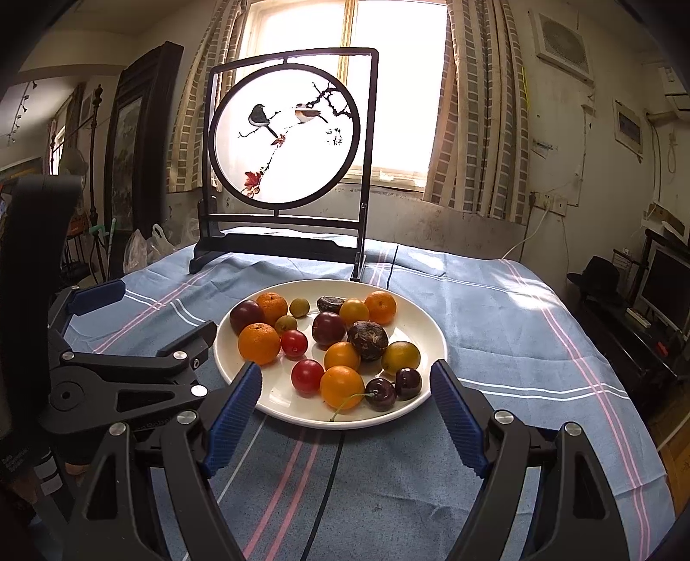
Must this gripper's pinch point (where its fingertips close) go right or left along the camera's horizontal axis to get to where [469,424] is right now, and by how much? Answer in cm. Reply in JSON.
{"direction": "right", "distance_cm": 4.0}

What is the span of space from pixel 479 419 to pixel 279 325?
10.44 inches

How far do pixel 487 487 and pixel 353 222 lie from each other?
1.509ft

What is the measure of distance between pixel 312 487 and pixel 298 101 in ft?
1.81

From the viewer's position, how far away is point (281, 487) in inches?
6.07

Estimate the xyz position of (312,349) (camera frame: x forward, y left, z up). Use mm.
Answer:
(297, 39, -64)

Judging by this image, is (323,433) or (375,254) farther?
(375,254)

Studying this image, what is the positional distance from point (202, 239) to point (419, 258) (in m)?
0.50

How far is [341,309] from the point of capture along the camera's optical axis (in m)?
0.33

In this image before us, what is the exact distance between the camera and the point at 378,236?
1.18m

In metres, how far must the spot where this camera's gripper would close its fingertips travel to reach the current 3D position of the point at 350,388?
0.09

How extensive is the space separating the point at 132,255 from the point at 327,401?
128.0 centimetres

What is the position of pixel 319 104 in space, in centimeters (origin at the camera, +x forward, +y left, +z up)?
(39.4, 5.0, 34.5)

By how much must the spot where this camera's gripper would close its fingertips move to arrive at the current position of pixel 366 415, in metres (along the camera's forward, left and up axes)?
(0.086, -0.016, -0.070)

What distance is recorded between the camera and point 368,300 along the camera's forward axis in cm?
34.7

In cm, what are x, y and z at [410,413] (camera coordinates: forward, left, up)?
(22.6, -6.0, -11.2)

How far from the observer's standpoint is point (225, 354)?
0.815 ft

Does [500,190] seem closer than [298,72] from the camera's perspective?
No

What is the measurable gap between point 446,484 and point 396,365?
125 millimetres

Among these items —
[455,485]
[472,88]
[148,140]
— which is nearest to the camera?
[455,485]

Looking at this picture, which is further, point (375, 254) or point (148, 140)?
point (148, 140)

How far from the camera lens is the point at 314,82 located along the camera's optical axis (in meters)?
0.37

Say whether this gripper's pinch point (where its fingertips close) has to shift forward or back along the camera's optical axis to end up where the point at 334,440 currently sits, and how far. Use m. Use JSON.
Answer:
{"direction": "forward", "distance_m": 0.067}

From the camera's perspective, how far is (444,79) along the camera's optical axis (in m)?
0.71

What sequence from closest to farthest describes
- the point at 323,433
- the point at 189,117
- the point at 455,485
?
1. the point at 455,485
2. the point at 323,433
3. the point at 189,117

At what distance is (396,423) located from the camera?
0.707ft

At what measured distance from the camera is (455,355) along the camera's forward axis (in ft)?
1.02
